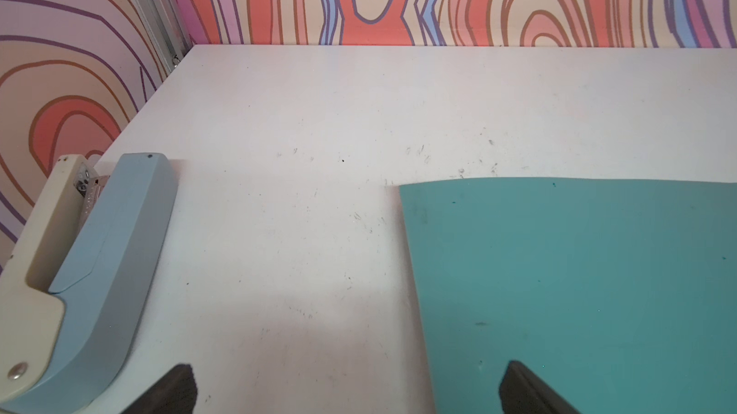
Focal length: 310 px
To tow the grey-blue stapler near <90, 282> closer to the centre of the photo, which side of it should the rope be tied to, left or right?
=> Right
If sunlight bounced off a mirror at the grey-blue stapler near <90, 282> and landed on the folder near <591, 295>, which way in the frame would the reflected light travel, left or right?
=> Right
